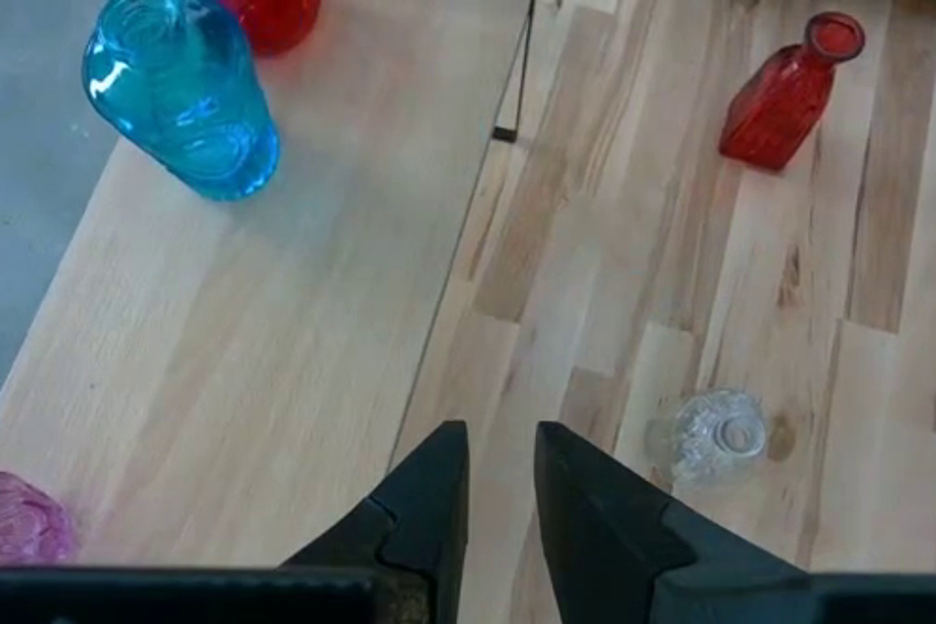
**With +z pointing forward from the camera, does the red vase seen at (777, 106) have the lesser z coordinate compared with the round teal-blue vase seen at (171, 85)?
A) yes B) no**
B

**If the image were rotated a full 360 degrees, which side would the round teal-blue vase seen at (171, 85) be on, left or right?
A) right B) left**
B

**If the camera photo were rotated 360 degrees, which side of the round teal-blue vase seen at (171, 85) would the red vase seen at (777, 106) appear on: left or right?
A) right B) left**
A

